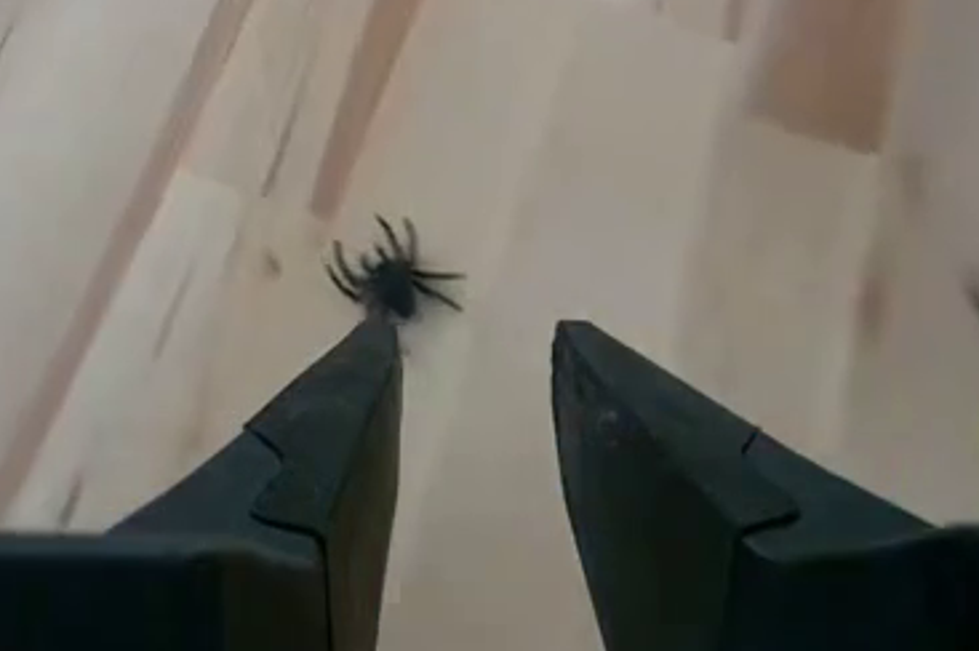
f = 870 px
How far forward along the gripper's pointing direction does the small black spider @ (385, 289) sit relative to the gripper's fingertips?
Looks like 4.0 inches.
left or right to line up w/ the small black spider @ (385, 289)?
Pretty sure it's left.
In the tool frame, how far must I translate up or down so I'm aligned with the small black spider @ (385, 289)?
You'd move 1.4 inches down.
